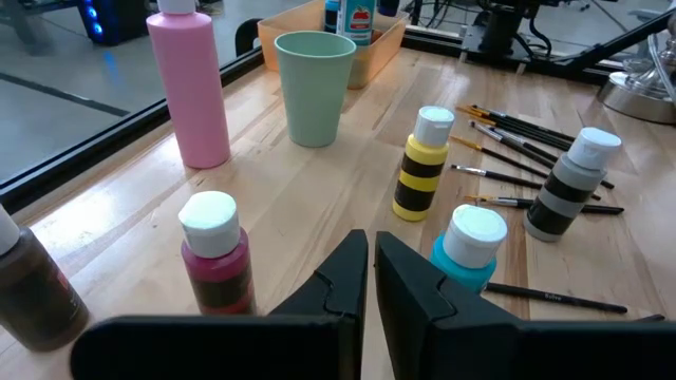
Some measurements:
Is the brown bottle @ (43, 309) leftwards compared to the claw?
Yes

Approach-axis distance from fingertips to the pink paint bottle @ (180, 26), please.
Around 19.5 centimetres

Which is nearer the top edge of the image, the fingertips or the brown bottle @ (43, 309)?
The fingertips

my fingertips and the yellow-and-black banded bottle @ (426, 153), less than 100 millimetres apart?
No

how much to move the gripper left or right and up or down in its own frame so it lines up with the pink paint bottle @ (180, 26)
Left by 13.6 centimetres, up by 8.7 centimetres

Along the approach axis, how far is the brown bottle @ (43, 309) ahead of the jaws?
Around 5.8 centimetres

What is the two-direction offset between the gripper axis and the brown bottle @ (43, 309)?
Left by 17.6 centimetres, down by 7.0 centimetres

